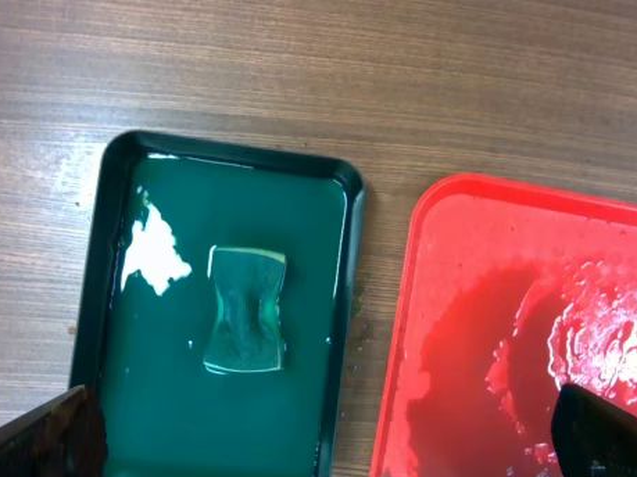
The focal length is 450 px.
(1) Along the line the hand is pointing, how far ahead of the fingertips does the green sponge at [247, 269] lie?
A: 2 inches
B: 9 inches
C: 17 inches
D: 4 inches
Solution: B
(2) Compared with the jaws, is the green sponge at [247, 269] on the left or the right?
A: left
B: right
Solution: A
(3) Are the gripper fingertips closer than 20 inches to the dark green tray at [278, 168]?
A: No
B: Yes
Solution: B
